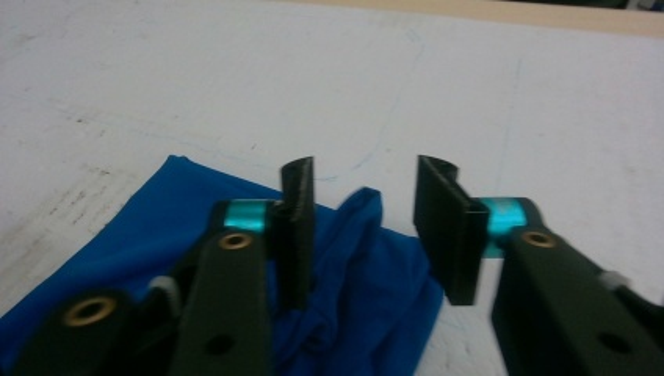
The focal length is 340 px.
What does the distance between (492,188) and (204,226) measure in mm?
156

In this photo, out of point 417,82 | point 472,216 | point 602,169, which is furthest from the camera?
point 417,82

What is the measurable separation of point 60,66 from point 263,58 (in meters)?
0.21

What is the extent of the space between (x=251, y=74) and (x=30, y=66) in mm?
238

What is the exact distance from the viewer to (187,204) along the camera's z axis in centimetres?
19.5

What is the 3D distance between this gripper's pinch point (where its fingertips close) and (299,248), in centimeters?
3.5

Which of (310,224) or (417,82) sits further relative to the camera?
(417,82)

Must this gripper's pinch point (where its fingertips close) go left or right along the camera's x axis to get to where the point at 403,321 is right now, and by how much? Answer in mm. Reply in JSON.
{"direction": "right", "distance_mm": 21}

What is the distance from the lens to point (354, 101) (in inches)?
9.43

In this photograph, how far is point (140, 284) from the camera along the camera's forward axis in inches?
6.71

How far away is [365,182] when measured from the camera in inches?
7.65

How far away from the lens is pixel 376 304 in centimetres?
14.5

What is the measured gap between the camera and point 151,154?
23.1 centimetres

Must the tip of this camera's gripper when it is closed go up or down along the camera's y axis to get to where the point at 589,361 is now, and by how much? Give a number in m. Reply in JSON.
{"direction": "down", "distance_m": 0.017}

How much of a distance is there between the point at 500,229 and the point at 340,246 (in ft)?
0.29

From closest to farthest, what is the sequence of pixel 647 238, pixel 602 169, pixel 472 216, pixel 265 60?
pixel 472 216 < pixel 647 238 < pixel 602 169 < pixel 265 60

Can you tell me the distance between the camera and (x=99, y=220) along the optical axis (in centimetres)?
20.0

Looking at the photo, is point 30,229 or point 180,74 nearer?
point 30,229

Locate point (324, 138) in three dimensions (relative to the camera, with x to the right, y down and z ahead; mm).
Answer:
(-4, -31, 220)

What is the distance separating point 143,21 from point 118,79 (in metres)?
0.11

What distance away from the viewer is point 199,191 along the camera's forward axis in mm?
199

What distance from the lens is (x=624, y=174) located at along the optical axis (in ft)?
0.58

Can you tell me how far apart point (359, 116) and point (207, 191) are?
0.355ft

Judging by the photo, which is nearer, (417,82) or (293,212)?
(293,212)

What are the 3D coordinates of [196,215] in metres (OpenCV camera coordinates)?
(-0.075, 0.016, 0.190)

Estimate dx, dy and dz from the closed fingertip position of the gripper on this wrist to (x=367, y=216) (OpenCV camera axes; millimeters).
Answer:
(9, 8, 56)

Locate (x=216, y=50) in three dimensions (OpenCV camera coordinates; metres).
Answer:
(-0.104, -0.124, 0.307)
